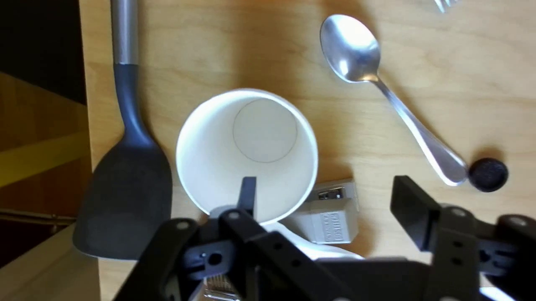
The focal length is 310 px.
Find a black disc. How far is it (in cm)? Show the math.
Location: (488, 174)
Edge pixels: (488, 157), (488, 192)
Size in the image = 192 - 157 = 35 px
Actual size: about 3.2 cm
Distance from the camera = focal length * actual size / size in the image = 310 * 3.2 / 35 = 28.3 cm
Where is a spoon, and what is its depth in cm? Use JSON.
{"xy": [351, 48], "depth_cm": 25.5}
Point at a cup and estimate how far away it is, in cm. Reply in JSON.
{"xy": [268, 129], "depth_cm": 29.0}
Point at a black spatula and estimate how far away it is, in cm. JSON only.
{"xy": [125, 201], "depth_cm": 29.5}
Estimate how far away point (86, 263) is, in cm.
92.7
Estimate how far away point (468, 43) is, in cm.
25.8
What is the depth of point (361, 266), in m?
0.09
